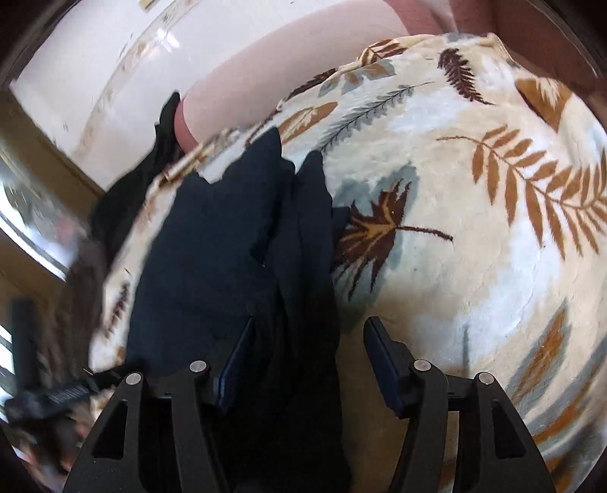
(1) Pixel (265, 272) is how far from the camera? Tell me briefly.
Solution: Around 14.2 centimetres.
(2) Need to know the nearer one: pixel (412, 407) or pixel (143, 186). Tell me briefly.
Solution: Looks like pixel (412, 407).
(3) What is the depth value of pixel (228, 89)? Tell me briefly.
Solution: About 45.1 centimetres from the camera.
